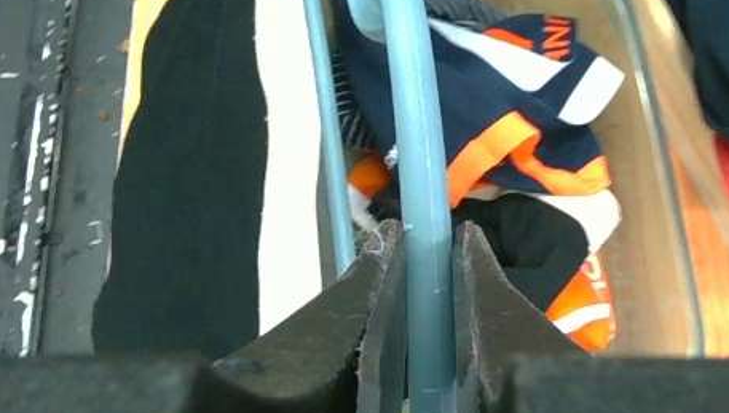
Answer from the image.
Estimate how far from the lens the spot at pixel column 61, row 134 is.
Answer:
About 45.1 centimetres from the camera.
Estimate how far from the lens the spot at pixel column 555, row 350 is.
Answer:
About 7.9 centimetres from the camera.
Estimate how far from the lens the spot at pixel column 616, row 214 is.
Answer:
About 41.5 centimetres from the camera.
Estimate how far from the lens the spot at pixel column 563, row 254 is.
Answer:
About 38.9 centimetres from the camera.
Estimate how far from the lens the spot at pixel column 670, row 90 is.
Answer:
About 53.1 centimetres from the camera.
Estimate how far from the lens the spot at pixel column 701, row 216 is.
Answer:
About 55.1 centimetres from the camera.
